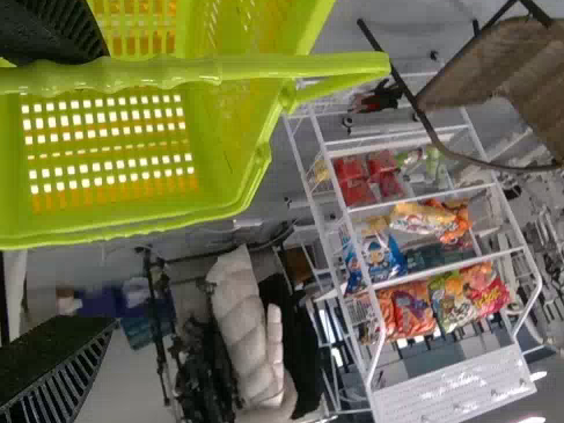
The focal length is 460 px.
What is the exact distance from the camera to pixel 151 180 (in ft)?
1.577

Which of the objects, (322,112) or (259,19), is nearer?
(259,19)

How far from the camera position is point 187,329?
123.95 inches

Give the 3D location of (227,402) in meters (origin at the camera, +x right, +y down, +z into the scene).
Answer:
(-0.389, 1.364, 3.260)

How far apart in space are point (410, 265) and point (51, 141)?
183.0 cm

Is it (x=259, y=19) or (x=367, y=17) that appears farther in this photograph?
(x=367, y=17)

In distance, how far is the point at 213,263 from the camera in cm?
380.7

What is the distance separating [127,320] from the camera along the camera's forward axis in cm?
415.0

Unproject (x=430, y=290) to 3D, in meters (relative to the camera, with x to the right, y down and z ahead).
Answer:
(0.582, 0.309, 1.798)

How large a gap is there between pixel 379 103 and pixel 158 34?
1625 millimetres

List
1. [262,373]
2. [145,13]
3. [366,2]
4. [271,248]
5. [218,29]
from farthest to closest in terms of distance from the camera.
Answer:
[271,248] > [262,373] > [366,2] > [145,13] > [218,29]

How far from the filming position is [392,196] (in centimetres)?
184.9

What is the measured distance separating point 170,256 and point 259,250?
34.36 inches

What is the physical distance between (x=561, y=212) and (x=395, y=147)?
2.394 meters

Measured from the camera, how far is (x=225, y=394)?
10.637 feet

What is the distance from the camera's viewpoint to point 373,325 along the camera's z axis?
5.399ft

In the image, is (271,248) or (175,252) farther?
(271,248)

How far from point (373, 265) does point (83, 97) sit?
1.435 meters

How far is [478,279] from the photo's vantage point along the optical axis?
1867 mm

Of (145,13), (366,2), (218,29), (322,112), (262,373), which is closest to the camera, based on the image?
(218,29)

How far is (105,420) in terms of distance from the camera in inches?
174.80

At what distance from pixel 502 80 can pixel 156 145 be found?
4.747 feet

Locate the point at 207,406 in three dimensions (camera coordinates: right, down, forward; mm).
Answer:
(-506, 1328, 3113)
